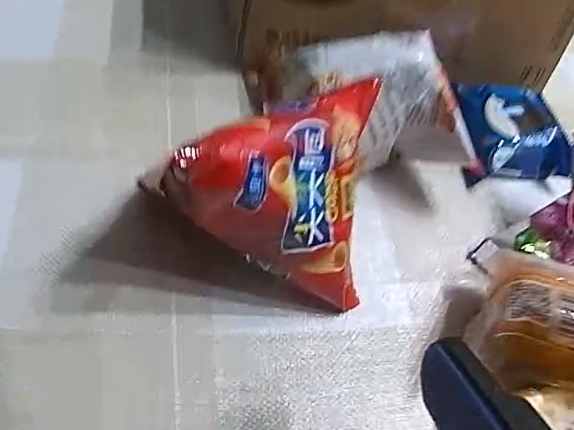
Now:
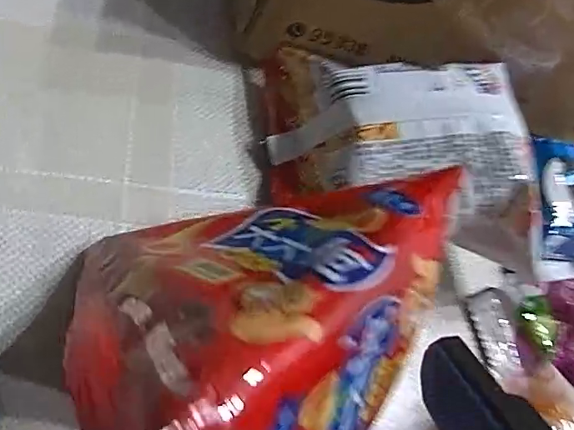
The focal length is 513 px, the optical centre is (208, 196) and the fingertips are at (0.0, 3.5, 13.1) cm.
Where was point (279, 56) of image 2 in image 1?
[264, 56]
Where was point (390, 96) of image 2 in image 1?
[335, 57]
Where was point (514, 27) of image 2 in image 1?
[431, 2]
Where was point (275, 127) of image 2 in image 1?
[266, 99]
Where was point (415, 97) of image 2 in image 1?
[352, 54]
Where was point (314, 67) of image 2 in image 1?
[285, 55]
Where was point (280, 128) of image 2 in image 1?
[269, 99]
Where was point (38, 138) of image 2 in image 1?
[106, 126]
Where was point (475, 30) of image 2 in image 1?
[402, 11]
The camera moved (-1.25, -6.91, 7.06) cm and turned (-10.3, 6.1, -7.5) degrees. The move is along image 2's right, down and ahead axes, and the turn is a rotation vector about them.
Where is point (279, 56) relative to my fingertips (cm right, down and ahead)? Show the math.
In image 1: (264, 56)
Lens distortion: small
Corrected for the turn = (264, 56) rotated by (10.3, -6.1, 7.5) degrees = (236, -42)
Disparity in y = -42 - 56 = -98 px
Pixels from centre = -42 - 196 = -238 px
Depth = (focal length * move down - pixels from centre * move ahead) / disparity = (513 * (-6.91) - (-238) * 7.06) / (-98) = (-3544.83 - (-1680.28)) / (-98) = -1864.55 / (-98) = 19.0 cm
Right of the camera: about 2.7 cm
Down from the camera: about -5.4 cm
Offset = (right, down, depth) - fingertips = (2.7, -5.4, 19.0) - (0.0, 3.5, 13.1) = (2.7, -8.9, 5.9) cm
Between the fingers? no
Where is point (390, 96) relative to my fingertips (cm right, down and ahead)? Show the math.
In image 1: (335, 57)
Lens distortion: large, but it has little effect on this depth
Corrected for the turn = (335, 57) rotated by (10.3, -6.1, 7.5) degrees = (308, -28)
Disparity in y = -28 - 96 = -124 px
Pixels from centre = -28 - 196 = -224 px
Depth = (focal length * move down - pixels from centre * move ahead) / disparity = (513 * (-6.91) - (-224) * 7.06) / (-124) = (-3544.83 - (-1581.44)) / (-124) = -1963.39 / (-124) = 15.8 cm
Right of the camera: about 5.9 cm
Down from the camera: about -3.3 cm
Offset = (right, down, depth) - fingertips = (5.9, -3.3, 15.8) - (0.0, 3.5, 13.1) = (5.9, -6.8, 2.7) cm
Between the fingers? no
